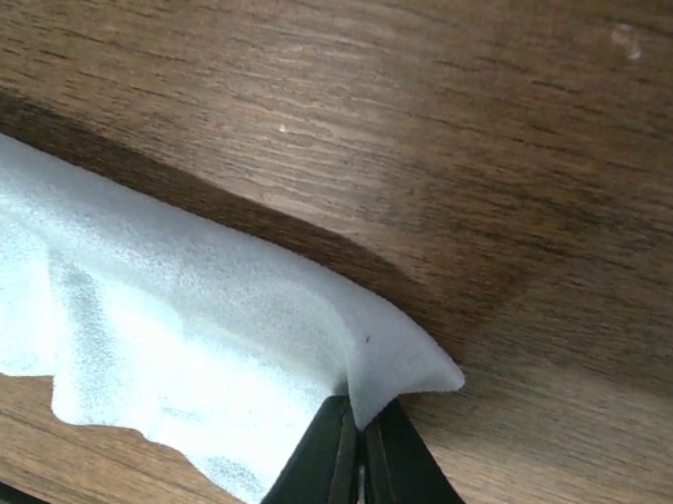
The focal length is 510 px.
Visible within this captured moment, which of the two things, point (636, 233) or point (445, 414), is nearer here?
point (636, 233)

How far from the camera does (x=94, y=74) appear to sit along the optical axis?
7.8cm

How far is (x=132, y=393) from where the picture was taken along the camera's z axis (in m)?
0.112

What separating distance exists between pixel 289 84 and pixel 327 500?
54 millimetres

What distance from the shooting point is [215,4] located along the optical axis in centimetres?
6.7

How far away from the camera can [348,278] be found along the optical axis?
8.3 centimetres

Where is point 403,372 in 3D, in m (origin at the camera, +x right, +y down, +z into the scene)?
(0.011, 0.019, 0.082)

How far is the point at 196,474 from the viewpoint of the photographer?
12.9 centimetres

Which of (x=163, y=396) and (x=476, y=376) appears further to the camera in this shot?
(x=163, y=396)

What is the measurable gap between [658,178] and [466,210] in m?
0.024

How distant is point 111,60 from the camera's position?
0.250ft

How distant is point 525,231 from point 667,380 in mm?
32

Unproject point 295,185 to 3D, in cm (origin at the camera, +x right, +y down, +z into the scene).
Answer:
(-0.6, -1.0, 7.7)

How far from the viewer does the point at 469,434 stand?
0.301 ft

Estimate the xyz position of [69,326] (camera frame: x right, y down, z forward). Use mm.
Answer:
(-54, 15, 103)

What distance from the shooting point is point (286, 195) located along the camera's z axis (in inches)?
3.08

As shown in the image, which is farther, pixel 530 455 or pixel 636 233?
pixel 530 455

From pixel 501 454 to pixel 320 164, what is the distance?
62 mm

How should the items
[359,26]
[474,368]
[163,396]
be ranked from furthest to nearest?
[163,396] → [474,368] → [359,26]

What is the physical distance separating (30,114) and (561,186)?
86mm

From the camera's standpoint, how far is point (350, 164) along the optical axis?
0.072 m

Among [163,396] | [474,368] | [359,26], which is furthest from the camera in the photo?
[163,396]

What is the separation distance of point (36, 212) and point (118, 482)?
93mm
